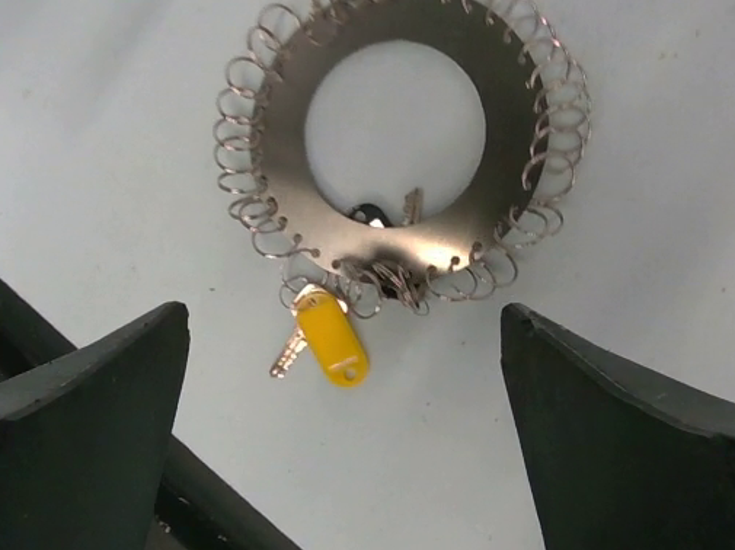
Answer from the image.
In real life, the yellow key at (329, 333) is about 2 inches long.
